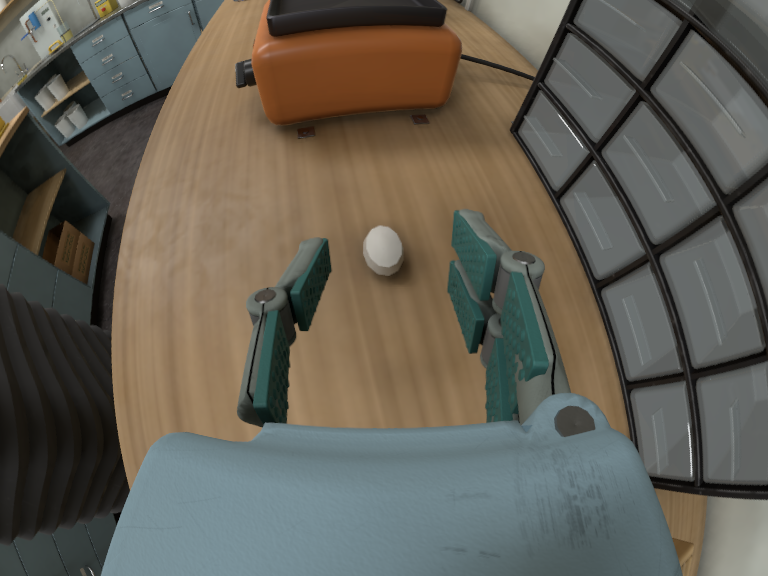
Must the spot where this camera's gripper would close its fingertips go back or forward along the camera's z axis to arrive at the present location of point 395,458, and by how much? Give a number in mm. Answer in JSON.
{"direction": "back", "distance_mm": 94}

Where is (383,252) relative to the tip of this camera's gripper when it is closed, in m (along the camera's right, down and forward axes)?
(-0.003, -0.017, 0.076)

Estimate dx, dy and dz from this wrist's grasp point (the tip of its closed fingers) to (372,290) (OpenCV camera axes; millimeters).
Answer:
(-11, 10, 86)

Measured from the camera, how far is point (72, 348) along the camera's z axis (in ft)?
1.039

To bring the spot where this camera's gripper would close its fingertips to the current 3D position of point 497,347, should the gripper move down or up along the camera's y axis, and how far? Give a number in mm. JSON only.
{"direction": "down", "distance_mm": 27}

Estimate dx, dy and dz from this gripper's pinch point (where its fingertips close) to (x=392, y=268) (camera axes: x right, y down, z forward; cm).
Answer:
(0.3, -0.6, 7.9)

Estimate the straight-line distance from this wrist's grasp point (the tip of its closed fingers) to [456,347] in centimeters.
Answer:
10.3

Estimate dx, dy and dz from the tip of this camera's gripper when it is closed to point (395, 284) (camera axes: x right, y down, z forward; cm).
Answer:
(0.6, 0.5, 8.9)

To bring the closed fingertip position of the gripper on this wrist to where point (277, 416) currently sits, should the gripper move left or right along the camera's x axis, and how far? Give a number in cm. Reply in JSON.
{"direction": "left", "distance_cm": 2.9}

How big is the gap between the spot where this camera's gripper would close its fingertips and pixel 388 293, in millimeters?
87

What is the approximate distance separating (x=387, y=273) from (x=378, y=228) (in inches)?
1.34

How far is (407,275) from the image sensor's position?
222 millimetres

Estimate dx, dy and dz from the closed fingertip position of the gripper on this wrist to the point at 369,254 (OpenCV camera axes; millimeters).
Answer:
(-13, -16, 78)

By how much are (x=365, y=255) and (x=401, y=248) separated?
0.026 meters

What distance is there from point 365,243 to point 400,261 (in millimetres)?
28

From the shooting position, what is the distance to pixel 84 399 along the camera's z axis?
0.257m

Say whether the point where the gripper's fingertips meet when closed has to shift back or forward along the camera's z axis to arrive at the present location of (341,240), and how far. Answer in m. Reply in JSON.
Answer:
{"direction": "forward", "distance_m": 0.098}

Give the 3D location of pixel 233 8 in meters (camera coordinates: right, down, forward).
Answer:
(-0.370, -0.687, 0.440)

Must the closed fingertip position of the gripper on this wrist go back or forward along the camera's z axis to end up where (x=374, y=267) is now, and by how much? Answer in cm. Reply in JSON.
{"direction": "forward", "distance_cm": 8.0}

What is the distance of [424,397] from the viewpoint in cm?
19.3
